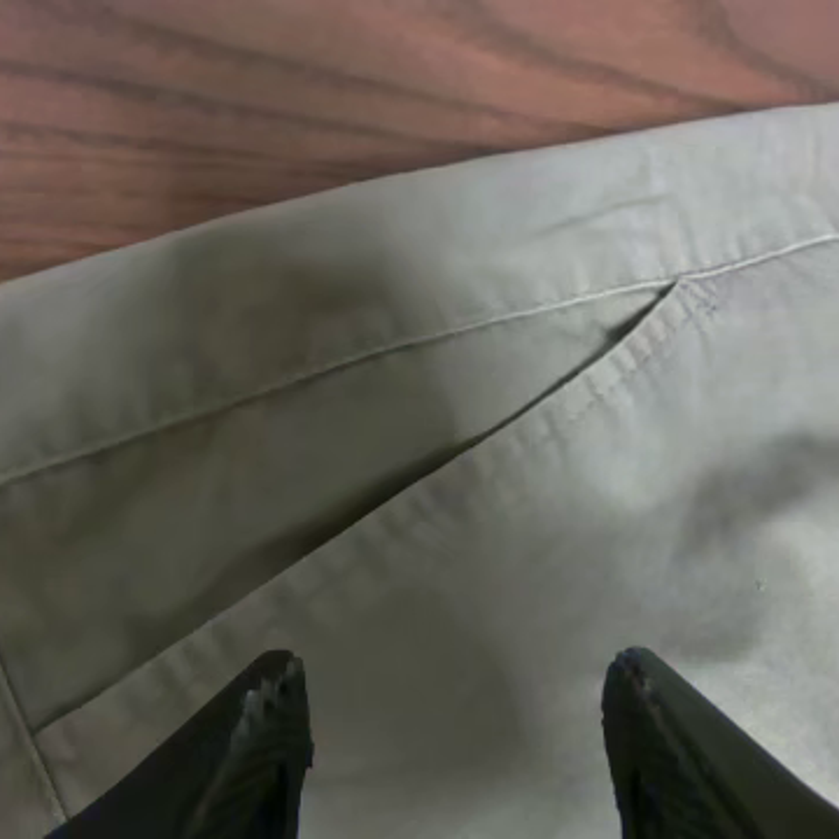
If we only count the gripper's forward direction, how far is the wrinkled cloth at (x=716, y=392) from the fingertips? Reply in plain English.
In the pointing direction, the distance still to close between the jaws and the wrinkled cloth at (x=716, y=392) is 102 millimeters.
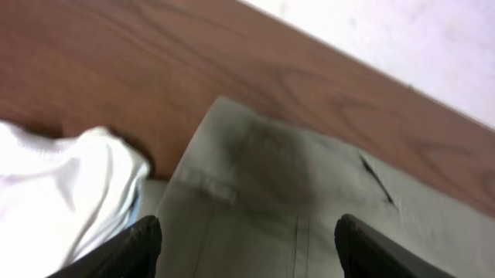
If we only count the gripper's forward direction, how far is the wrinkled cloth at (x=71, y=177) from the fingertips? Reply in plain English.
In the pointing direction, the distance still to close between the jaws and the wrinkled cloth at (x=71, y=177) is 68 millimeters.
